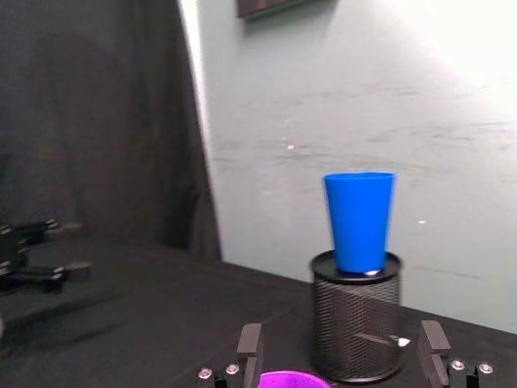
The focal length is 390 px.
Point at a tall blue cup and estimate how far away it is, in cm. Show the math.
Pixel: (357, 196)
Edges: (331, 222), (388, 222)
Span in the image = 388 - 331 = 57 px
Real span ~ 4.8 cm
Depth = focal length * real span / span in the image = 390 * 4.8 / 57 = 32.8 cm
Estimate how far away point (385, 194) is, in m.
0.315
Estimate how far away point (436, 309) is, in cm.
74.2
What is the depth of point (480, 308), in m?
0.687
